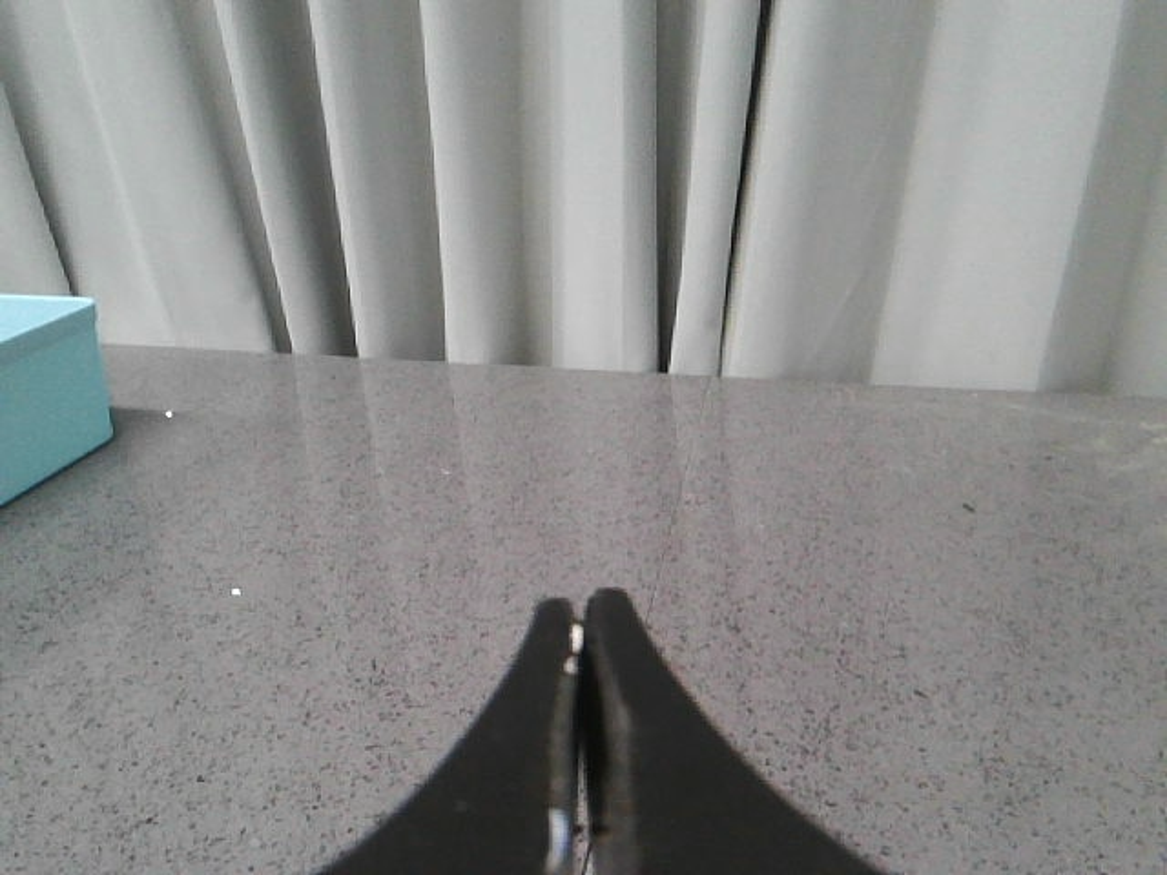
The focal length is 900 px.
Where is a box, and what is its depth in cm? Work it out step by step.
Location: (55, 396)
Edges: (56, 298), (56, 471)
Apparent span = 471 - 298 = 173 px
Real span ~ 12.1 cm
Depth = focal length * real span / apparent span = 900 * 12.1 / 173 = 62.9 cm
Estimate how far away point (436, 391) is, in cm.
72.0
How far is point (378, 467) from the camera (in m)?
0.600
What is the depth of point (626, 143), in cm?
66.4
